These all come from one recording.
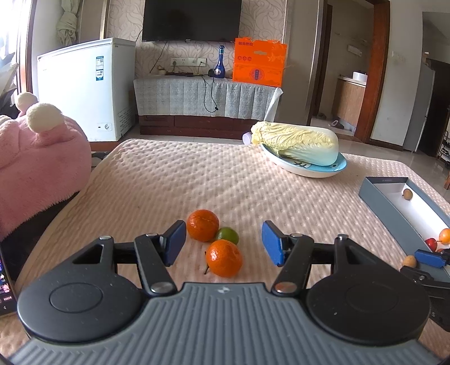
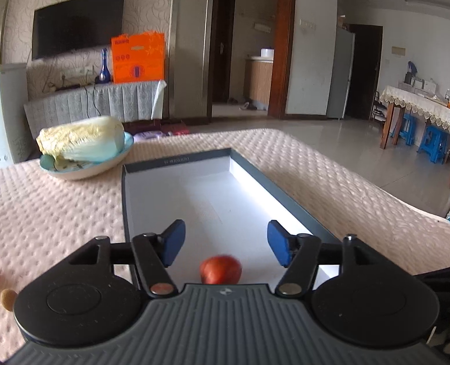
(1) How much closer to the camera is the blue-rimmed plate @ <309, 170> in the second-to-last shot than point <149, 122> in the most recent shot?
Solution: 129.6 cm
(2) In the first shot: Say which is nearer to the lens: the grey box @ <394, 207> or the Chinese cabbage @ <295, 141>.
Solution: the grey box
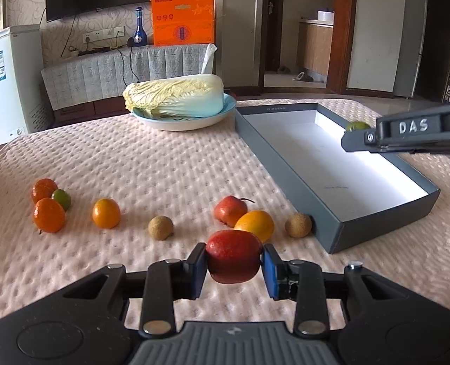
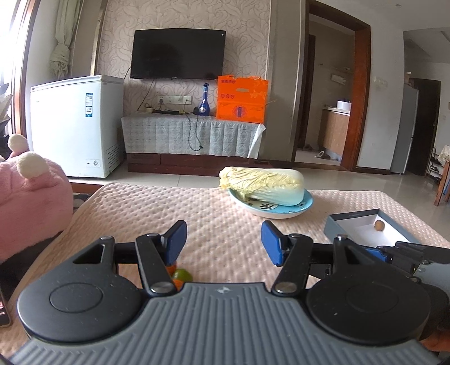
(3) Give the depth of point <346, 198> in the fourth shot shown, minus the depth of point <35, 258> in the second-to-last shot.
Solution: 34.3 cm
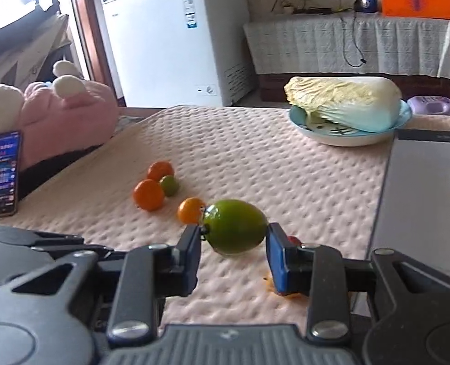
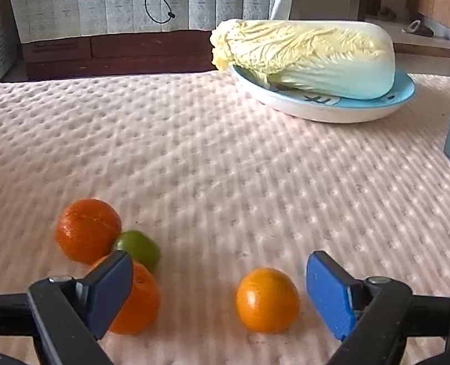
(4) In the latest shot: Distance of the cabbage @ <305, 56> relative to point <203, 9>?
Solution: 136.7 cm
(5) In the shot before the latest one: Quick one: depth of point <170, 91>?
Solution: 215.7 cm
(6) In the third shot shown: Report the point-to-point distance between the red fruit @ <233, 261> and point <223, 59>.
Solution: 221.0 cm
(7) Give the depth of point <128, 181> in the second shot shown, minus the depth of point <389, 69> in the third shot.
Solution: -220.5 cm
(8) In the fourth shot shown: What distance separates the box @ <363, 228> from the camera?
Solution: 39.9 cm
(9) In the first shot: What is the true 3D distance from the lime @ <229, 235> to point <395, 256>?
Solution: 26.4 cm
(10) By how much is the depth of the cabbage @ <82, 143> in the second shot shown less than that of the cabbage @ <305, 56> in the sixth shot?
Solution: 7.8 cm
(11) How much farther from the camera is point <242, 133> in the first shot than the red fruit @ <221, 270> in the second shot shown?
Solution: 165.6 cm
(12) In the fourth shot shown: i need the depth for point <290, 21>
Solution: 175.5 cm
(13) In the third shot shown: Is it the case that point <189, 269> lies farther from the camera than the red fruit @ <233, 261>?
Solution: no
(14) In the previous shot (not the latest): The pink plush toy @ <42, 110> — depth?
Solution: 56.8 cm
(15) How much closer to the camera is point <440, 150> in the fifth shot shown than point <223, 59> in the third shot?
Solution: 167.4 cm
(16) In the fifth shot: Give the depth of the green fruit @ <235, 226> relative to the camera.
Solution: 14.0 cm
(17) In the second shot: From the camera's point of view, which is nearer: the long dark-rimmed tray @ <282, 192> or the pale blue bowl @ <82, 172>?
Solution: the long dark-rimmed tray
